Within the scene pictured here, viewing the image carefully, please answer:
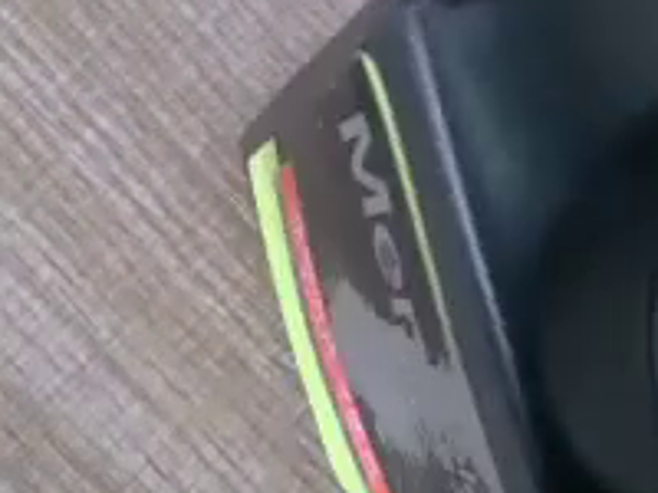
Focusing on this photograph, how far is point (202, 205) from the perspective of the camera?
174 mm

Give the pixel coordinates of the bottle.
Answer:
(551, 320)

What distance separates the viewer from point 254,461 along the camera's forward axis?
178 millimetres

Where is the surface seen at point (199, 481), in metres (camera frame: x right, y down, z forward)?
(-0.021, 0.038, 0.177)

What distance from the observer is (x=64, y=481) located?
0.571ft

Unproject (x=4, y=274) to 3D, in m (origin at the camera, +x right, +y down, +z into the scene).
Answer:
(-0.052, 0.004, 0.171)

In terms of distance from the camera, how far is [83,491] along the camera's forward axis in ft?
0.57

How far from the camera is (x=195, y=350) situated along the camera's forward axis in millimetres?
175

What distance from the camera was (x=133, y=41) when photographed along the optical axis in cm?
17.1

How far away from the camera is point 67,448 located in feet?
0.57

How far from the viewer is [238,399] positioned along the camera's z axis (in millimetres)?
177
